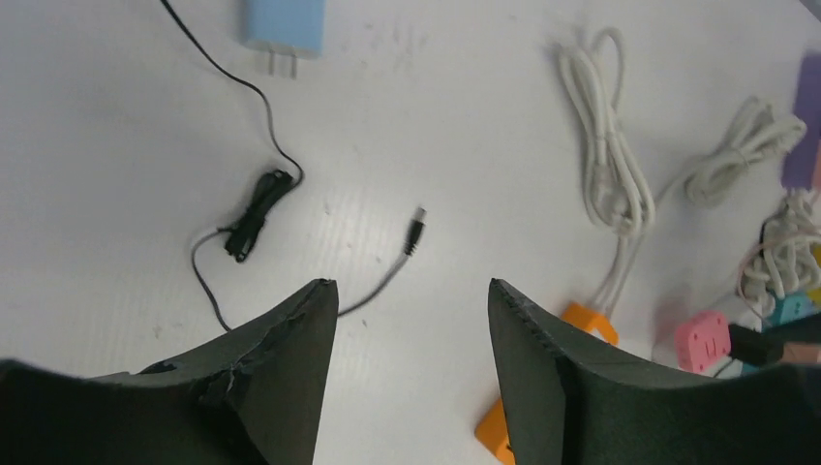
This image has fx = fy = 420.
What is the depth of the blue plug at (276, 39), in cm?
23.0
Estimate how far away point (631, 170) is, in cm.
34.8
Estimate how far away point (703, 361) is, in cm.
44.0
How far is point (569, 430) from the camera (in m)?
0.069
